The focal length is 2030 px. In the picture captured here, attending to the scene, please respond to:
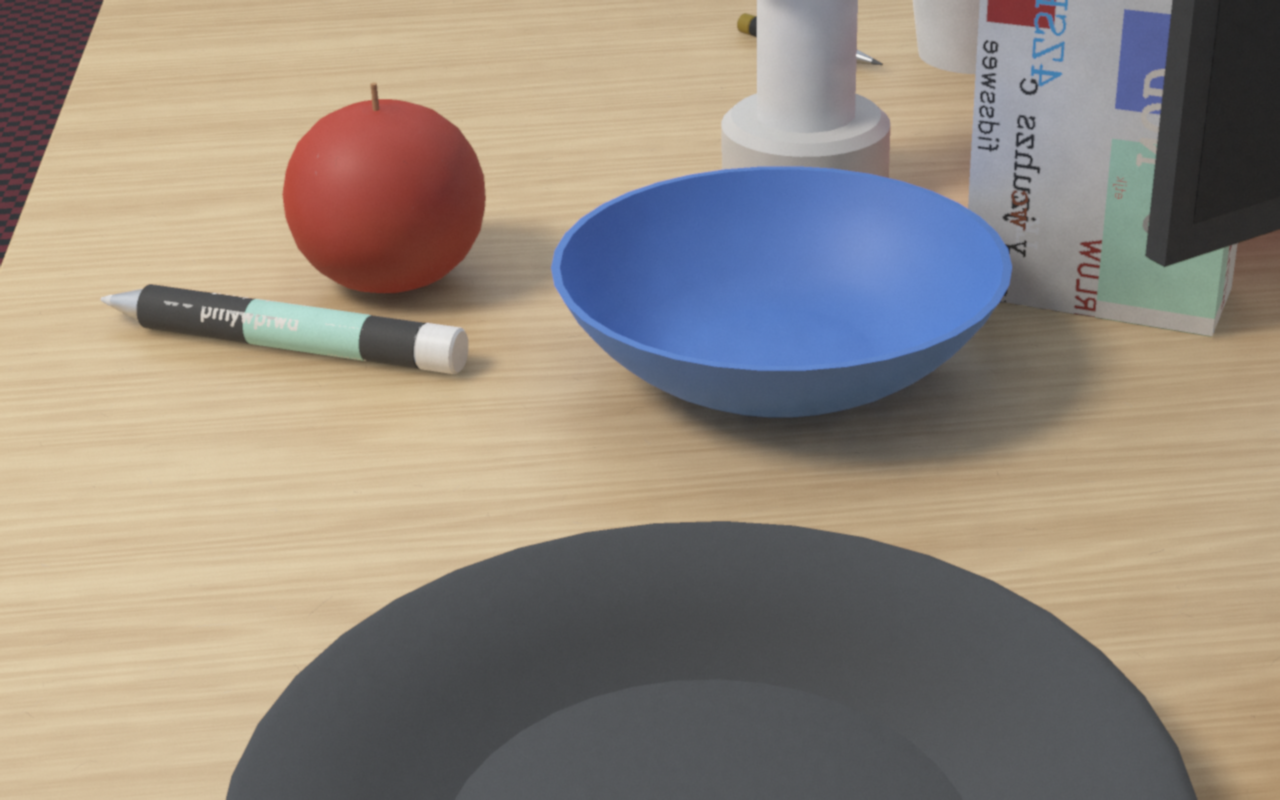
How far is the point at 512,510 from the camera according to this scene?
2.115ft

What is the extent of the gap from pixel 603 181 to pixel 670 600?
1.064ft

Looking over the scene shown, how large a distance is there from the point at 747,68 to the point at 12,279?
14.32 inches

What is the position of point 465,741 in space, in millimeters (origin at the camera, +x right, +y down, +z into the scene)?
(-46, 90, 537)

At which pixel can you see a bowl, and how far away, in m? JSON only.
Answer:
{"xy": [781, 285], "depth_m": 0.759}

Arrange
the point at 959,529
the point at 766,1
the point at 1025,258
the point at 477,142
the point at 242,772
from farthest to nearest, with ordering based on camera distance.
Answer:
the point at 477,142, the point at 766,1, the point at 1025,258, the point at 959,529, the point at 242,772

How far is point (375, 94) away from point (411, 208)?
0.047m

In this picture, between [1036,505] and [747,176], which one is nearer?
[1036,505]

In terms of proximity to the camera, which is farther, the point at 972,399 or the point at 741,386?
the point at 972,399

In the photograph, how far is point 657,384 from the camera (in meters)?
0.671

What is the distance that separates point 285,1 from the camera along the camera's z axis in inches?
42.45

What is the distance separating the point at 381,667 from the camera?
546 millimetres

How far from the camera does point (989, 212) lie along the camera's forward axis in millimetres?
741

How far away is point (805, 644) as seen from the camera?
22.25 inches

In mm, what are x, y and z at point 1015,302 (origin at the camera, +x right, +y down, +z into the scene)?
(140, -36, 754)

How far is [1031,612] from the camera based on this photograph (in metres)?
0.551

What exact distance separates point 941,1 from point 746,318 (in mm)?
272

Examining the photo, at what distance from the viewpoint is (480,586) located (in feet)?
1.880
